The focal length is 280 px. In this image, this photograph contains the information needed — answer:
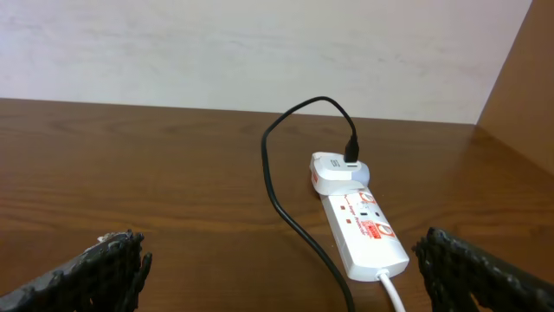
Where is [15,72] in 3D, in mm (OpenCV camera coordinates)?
(-498, -158, 534)

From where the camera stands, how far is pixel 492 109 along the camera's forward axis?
0.638 meters

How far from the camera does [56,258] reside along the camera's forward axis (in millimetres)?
269

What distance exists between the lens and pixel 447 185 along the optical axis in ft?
1.431

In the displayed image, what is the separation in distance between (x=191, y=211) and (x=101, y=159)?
0.185 metres

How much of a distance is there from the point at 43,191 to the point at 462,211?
549mm

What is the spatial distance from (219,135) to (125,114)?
200 millimetres

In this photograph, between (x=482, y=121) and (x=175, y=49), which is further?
(x=482, y=121)

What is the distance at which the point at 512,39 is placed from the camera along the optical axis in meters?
0.585

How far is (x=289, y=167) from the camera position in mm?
441

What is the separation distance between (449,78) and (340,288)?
1.850ft

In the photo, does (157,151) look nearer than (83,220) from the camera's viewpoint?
No

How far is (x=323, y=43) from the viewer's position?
0.559 m

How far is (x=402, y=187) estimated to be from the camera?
422 mm

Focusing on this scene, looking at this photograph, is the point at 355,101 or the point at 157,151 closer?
the point at 157,151

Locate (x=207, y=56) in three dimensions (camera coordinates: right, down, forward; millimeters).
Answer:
(-132, -193, 553)

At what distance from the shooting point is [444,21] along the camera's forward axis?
55.5 cm
